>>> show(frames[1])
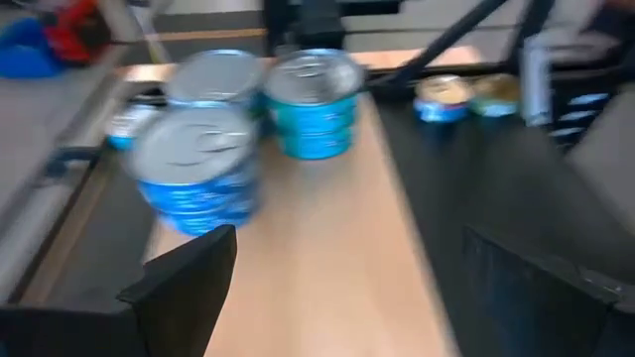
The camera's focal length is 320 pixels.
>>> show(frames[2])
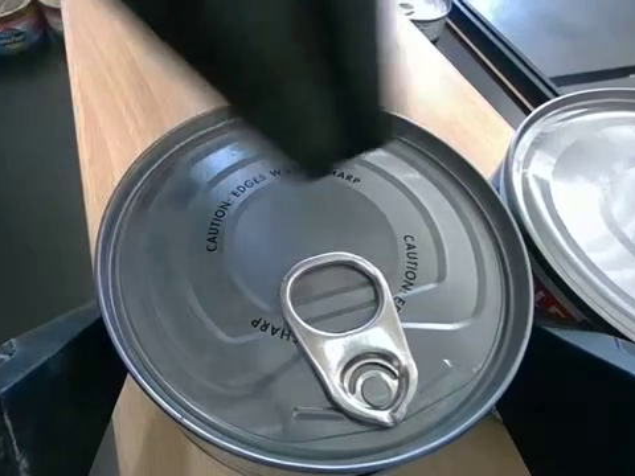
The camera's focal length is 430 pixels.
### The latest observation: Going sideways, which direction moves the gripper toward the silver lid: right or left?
Right

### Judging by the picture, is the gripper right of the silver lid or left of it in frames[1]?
Right

